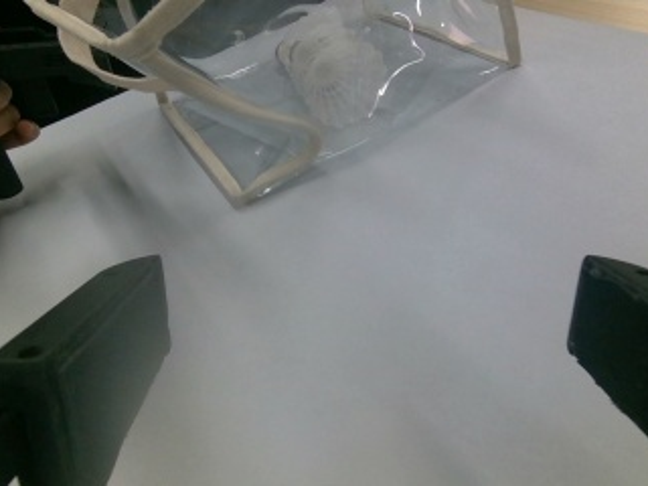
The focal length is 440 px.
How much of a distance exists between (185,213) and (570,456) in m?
0.255

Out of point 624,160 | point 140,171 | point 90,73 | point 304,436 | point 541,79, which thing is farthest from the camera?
point 140,171

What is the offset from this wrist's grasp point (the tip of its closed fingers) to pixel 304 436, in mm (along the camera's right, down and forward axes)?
(-18, 72, 69)

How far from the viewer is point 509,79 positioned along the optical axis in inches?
12.90

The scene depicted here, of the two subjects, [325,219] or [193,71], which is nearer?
[193,71]

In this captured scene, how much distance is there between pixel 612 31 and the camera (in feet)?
1.118

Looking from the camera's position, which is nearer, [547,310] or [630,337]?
[630,337]

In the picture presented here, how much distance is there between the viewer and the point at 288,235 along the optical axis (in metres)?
0.265

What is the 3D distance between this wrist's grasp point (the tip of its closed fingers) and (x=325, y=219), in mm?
158

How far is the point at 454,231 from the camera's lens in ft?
0.784

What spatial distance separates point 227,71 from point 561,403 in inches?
16.17

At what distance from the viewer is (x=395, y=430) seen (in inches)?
6.89

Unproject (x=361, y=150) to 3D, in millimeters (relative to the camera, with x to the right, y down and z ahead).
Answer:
(26, -65, 308)

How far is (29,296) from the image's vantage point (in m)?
0.280

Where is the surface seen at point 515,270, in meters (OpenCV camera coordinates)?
(0.093, 0.013, 0.214)

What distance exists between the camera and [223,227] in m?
0.284

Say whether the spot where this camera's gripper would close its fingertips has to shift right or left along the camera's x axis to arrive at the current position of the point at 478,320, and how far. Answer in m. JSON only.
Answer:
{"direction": "right", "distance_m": 0.061}

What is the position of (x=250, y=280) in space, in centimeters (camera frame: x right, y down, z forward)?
(-4.2, 2.1, 24.8)

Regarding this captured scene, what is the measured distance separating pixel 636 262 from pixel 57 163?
438 millimetres

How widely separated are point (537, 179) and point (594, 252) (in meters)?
0.059

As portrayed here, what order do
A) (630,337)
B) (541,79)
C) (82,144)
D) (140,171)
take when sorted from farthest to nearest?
(82,144) → (140,171) → (541,79) → (630,337)

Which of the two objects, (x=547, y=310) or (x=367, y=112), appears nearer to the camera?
(x=547, y=310)

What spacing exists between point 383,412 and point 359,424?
11 mm

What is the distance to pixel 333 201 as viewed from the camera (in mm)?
278

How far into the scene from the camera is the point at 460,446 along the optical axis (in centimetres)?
16.6

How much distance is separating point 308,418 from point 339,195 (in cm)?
14.2

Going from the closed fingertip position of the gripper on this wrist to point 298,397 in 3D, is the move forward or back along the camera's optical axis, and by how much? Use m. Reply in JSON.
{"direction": "forward", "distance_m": 0.082}
